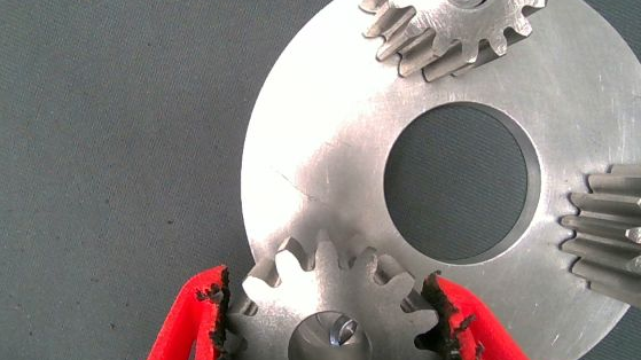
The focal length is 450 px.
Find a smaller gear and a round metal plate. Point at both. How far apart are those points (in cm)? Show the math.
Smaller gear: pixel (607, 242), depth ≈ 12.5 cm
Round metal plate: pixel (334, 108), depth ≈ 13.5 cm
Offset in the image plane ≈ 8.5 cm
Depth offset = 13.5 - 12.5 = 1.0 cm
Distance = √(offset in the image plane² + depth offset²) = √(8.5² + 1.0²) = 8.6 cm
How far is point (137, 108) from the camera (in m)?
0.139
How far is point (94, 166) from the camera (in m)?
0.139
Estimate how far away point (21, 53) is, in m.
0.136
